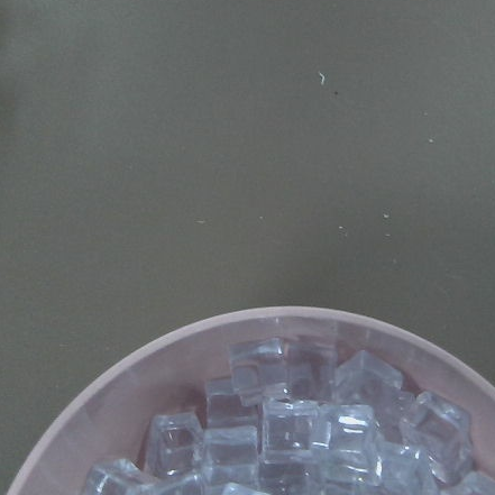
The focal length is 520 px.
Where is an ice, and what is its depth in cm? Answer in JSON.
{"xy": [434, 424], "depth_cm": 20.5}
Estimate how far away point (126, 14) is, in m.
0.303
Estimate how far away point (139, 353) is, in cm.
17.7
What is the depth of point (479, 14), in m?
0.305
